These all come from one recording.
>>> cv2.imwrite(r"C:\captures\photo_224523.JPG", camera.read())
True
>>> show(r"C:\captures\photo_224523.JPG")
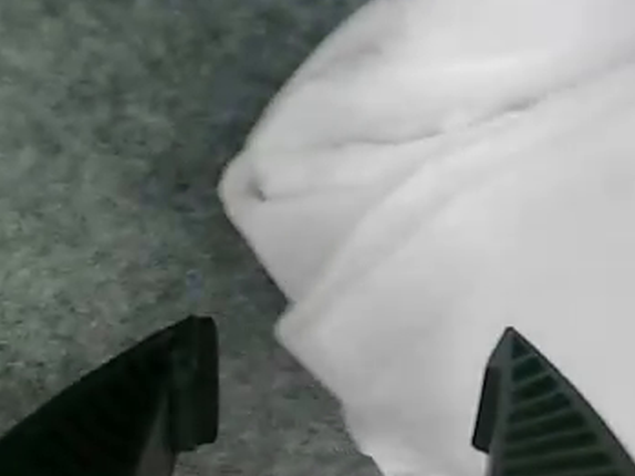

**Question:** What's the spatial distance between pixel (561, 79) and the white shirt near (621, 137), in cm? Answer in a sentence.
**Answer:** The distance is about 1.8cm.

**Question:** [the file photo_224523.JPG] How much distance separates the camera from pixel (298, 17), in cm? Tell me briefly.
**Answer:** About 14.1cm from the camera.

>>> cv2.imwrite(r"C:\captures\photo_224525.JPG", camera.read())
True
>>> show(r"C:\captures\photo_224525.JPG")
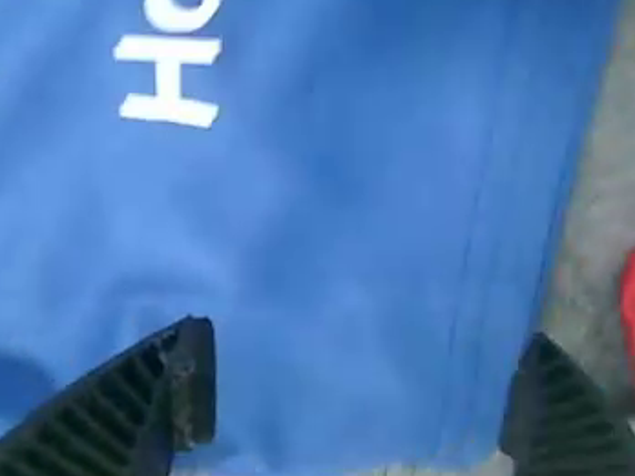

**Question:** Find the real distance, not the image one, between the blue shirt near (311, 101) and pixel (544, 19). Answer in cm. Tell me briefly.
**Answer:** Straight line: 5.0cm.

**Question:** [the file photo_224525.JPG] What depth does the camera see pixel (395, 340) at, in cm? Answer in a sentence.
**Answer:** The camera is 20.7cm from pixel (395, 340).

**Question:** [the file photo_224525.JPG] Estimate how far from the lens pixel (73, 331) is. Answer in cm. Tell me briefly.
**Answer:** Looks like 20.3cm.

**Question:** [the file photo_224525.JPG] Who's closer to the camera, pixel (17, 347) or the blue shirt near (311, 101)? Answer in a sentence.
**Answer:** The blue shirt near (311, 101) is closest.

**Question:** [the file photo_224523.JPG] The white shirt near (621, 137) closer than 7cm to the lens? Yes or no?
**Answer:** no

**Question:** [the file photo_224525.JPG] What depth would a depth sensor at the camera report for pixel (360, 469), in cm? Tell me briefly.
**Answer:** Estimated at 22.6cm.

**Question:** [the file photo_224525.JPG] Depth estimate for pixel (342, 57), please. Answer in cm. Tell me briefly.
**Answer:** Looks like 17.2cm.

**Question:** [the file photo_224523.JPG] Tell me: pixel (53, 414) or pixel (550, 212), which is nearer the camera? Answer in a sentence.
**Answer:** The nearer one is pixel (53, 414).

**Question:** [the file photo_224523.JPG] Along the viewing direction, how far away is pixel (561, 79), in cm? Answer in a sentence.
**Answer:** Its depth is about 14.2cm.

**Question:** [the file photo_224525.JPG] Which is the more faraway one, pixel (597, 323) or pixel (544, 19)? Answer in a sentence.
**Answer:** I think pixel (597, 323).

